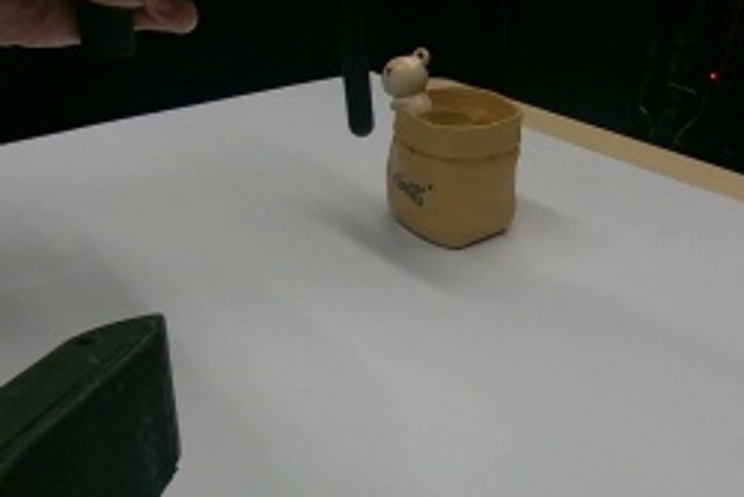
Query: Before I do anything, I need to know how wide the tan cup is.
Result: 0.072m
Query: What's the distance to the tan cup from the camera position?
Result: 0.352m
